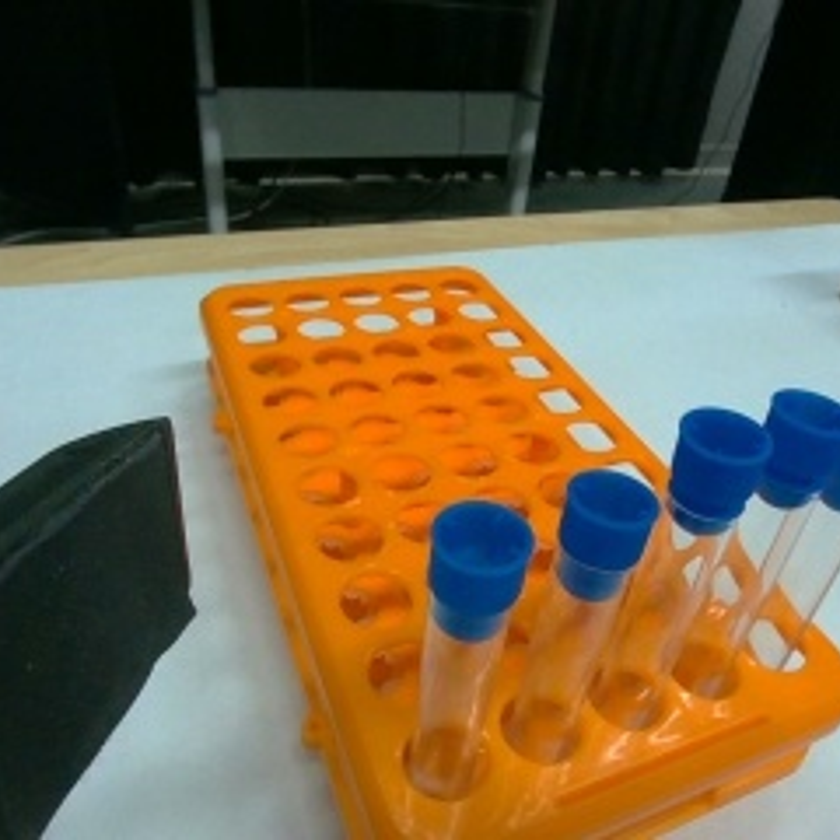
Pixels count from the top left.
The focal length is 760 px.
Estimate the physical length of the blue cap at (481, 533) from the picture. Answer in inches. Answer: 0.9 inches.
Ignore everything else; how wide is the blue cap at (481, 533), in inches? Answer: 0.5 inches.
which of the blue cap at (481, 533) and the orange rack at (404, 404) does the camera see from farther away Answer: The orange rack.
